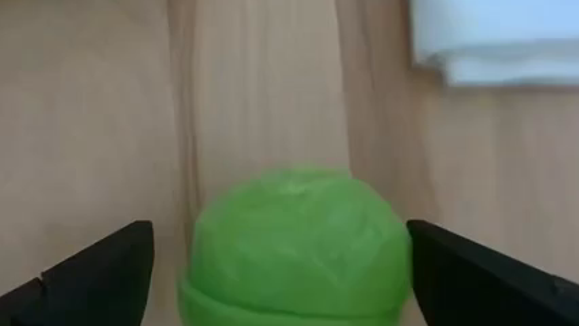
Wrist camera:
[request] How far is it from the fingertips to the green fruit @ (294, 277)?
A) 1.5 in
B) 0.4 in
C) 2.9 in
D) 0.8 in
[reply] D) 0.8 in
